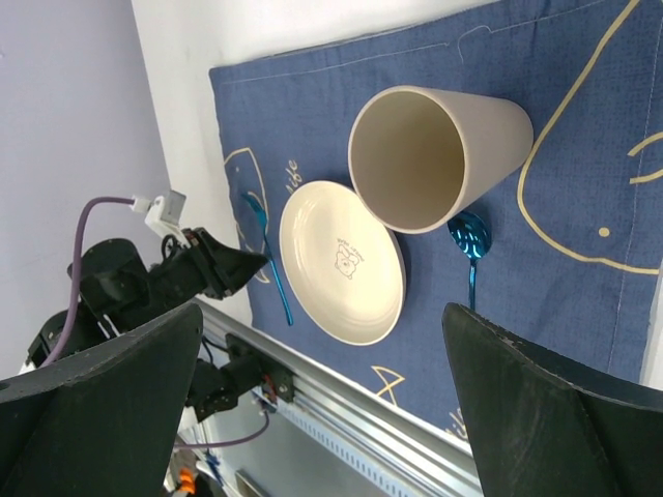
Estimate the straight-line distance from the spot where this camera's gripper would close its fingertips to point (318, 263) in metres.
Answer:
0.376

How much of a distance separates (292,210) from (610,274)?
33.6 cm

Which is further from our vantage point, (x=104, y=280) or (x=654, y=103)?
(x=104, y=280)

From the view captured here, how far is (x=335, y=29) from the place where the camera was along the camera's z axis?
1.313ft

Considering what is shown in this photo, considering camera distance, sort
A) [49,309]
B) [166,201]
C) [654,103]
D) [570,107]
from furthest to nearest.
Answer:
[49,309] → [166,201] → [570,107] → [654,103]

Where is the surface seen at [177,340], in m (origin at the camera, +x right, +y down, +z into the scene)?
(-0.047, 0.027, 0.124)

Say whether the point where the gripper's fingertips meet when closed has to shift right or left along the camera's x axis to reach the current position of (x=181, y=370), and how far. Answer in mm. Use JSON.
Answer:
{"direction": "left", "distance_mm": 43}

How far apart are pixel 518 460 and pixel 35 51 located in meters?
0.875

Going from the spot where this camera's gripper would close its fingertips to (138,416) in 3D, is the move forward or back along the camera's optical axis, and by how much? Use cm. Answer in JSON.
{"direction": "back", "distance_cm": 5.0}

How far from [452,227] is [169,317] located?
0.938ft

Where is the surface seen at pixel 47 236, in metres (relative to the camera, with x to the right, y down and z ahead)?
(-0.522, -0.028, 0.736)

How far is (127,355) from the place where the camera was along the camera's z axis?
0.093m

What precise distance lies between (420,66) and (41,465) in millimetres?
362

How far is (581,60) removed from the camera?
264 mm

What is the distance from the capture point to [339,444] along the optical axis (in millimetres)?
637

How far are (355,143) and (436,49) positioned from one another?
13.3cm

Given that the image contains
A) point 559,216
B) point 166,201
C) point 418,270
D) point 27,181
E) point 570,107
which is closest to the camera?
point 570,107

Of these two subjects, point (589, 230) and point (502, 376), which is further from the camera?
point (589, 230)

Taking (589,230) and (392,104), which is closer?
(392,104)

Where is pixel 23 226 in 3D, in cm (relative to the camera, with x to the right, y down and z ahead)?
(-54.4, -4.6, 70.8)

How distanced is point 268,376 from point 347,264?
0.340 meters

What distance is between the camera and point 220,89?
22.29 inches

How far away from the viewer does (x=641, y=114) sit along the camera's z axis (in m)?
0.252

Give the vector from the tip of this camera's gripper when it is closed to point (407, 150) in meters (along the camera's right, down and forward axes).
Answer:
(0.059, -0.094, 0.147)

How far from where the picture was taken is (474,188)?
229 millimetres

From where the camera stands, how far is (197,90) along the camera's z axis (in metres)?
0.618

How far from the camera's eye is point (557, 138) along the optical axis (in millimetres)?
290
